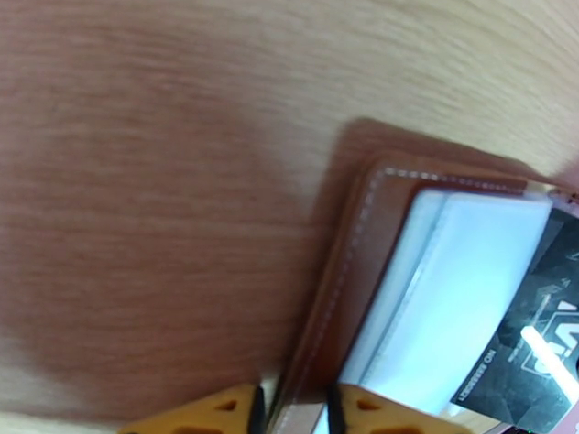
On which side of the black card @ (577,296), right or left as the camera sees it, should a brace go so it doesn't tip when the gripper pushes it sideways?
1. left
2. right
2
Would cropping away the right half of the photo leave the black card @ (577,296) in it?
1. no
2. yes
1
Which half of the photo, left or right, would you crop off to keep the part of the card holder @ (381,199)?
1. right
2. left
2
